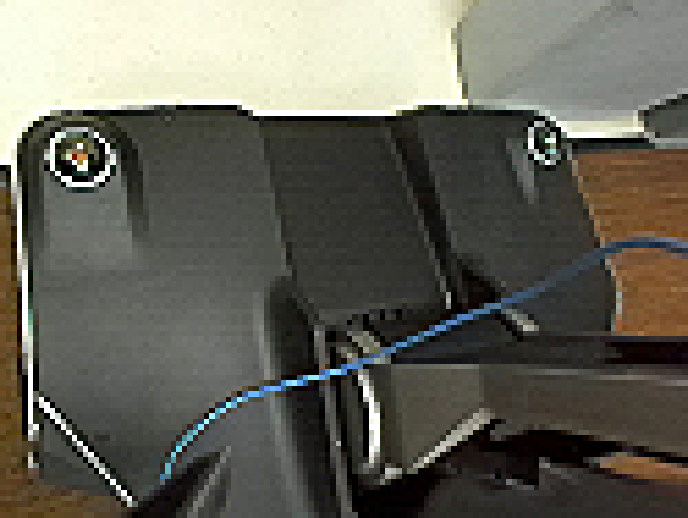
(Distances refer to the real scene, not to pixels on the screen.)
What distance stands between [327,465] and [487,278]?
271mm

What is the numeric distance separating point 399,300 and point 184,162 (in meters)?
0.26

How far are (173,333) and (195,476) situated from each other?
32.1cm

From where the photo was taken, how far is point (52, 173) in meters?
0.40

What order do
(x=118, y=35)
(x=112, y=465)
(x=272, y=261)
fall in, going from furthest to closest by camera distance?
(x=118, y=35)
(x=272, y=261)
(x=112, y=465)

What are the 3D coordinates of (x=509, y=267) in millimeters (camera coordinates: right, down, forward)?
(184, 9, 584)

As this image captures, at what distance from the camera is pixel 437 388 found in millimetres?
341

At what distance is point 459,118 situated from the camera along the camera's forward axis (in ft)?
2.01

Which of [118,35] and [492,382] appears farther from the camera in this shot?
[118,35]

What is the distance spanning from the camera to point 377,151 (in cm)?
59.9

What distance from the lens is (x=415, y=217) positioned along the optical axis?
0.58 m

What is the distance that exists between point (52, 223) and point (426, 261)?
14.93 inches

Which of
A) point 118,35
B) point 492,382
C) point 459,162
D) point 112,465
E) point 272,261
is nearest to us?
point 492,382

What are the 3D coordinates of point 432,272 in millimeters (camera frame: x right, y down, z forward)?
(97, 15, 570)

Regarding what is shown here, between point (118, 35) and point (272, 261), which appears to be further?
point (118, 35)

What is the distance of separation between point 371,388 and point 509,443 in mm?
100

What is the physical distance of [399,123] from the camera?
23.69 inches

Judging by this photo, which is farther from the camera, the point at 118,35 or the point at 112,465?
the point at 118,35

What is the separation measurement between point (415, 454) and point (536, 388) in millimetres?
109

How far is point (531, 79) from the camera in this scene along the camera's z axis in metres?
0.86

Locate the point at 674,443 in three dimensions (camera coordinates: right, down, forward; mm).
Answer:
(140, 79, 228)

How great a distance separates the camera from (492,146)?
0.62 meters

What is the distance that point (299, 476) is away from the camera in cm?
40.7
